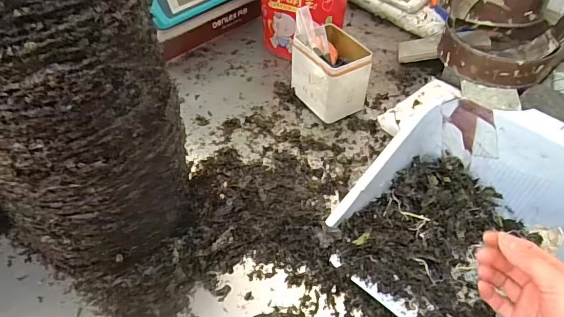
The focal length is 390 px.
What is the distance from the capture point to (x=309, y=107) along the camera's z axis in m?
0.667

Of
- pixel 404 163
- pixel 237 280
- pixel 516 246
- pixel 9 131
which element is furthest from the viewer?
pixel 404 163

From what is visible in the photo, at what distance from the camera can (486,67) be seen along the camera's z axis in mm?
593

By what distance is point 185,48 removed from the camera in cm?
76.7

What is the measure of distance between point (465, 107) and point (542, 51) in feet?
0.820

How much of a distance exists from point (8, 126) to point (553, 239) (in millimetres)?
582

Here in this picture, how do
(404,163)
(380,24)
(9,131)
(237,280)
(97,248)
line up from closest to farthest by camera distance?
(9,131) < (97,248) < (237,280) < (404,163) < (380,24)

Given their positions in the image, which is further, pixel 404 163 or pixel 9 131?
pixel 404 163

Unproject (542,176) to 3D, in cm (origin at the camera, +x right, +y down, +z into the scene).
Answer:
(31.2, 2.2, 46.4)

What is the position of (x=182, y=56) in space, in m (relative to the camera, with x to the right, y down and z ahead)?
(-0.194, -0.200, 0.763)

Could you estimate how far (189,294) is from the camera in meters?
0.458

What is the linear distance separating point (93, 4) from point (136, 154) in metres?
0.139

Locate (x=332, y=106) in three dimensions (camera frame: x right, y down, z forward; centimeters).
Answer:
(8.0, -8.2, 61.9)

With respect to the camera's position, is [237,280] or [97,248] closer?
[97,248]

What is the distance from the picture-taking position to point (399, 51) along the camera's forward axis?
75.5 cm

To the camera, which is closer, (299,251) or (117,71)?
(117,71)

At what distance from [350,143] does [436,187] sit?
0.160 metres

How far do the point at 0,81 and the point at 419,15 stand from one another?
0.741 meters

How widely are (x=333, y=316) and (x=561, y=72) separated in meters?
0.573

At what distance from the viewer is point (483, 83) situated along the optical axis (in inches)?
24.32

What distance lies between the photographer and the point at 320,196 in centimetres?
55.1

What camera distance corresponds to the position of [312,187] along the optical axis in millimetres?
561

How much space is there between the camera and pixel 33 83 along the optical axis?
0.288m
